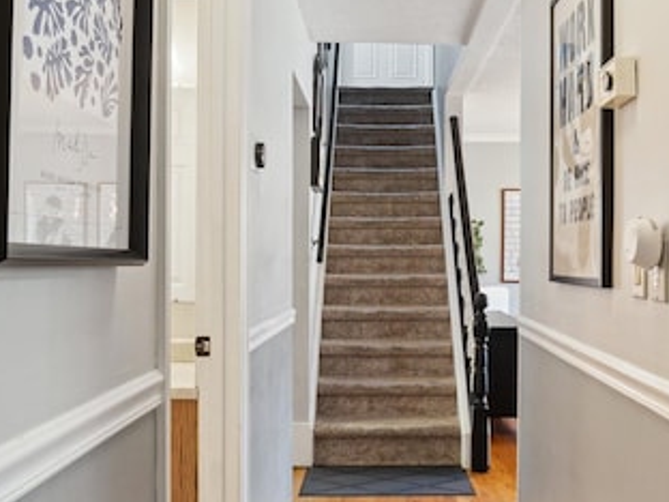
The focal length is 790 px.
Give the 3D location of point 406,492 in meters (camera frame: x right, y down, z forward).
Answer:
(0.37, 1.22, 3.95)

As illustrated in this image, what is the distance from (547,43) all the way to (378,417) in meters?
2.88

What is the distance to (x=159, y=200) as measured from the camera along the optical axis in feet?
4.75

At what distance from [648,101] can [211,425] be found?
1.43 m

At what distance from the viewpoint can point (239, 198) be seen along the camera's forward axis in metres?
2.24

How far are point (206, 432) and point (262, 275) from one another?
0.69m

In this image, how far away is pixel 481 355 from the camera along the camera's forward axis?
4367 mm

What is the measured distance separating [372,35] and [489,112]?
3.29 m

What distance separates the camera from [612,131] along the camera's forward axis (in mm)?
1681

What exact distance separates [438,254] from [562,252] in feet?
12.0

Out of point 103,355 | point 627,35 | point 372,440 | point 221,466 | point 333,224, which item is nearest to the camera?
point 103,355

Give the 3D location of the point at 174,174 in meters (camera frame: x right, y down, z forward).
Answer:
(-0.63, -0.30, 3.20)

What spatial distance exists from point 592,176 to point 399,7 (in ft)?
8.37

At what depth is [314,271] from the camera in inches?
195

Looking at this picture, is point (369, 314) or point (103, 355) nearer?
point (103, 355)

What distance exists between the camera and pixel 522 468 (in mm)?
2697

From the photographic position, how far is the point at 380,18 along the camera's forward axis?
4247 millimetres

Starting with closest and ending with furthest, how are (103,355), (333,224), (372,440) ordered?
(103,355), (372,440), (333,224)

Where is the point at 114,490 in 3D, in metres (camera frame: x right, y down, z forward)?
(-0.34, 0.37, 1.24)

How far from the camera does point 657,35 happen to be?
1.42 m

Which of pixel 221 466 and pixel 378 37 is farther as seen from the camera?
pixel 378 37

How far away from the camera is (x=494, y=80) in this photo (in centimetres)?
582

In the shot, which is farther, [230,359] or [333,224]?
[333,224]
